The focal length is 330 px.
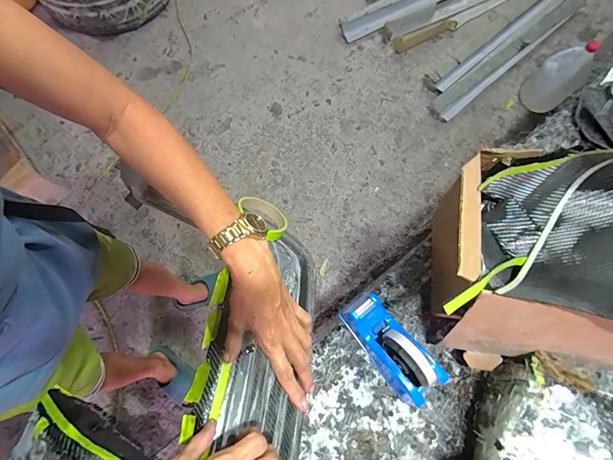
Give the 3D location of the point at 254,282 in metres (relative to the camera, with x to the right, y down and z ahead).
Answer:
(-0.055, 0.056, 0.356)

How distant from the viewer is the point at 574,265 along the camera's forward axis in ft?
1.284

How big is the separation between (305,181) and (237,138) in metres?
0.381

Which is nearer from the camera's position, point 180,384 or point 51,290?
point 51,290

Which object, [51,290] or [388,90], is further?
[388,90]

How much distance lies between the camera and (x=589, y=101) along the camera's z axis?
2.074 feet

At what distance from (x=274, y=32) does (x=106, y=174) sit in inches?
42.24

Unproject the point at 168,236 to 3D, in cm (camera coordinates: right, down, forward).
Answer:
(-56.2, 2.8, 135.1)

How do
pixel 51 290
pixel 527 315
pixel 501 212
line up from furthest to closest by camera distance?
1. pixel 51 290
2. pixel 501 212
3. pixel 527 315

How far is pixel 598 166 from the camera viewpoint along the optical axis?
39.8 cm

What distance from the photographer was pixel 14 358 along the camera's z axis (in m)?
0.461

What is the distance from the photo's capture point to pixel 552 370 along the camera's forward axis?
41.2cm

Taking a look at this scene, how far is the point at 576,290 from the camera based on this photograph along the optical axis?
0.351 metres

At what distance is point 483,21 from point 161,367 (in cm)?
217.8

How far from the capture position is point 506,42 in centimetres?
156.3

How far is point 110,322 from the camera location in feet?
4.105

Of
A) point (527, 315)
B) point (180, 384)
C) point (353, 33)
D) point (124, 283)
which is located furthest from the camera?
point (353, 33)

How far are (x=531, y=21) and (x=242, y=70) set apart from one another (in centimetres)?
140.0

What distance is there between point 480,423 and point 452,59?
1.599 metres

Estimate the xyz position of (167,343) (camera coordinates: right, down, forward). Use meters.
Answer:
(-0.511, 0.417, 1.220)

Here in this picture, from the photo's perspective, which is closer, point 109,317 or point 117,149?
point 117,149

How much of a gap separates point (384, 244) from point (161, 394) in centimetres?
100.7

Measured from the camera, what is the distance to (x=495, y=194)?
40.5 cm
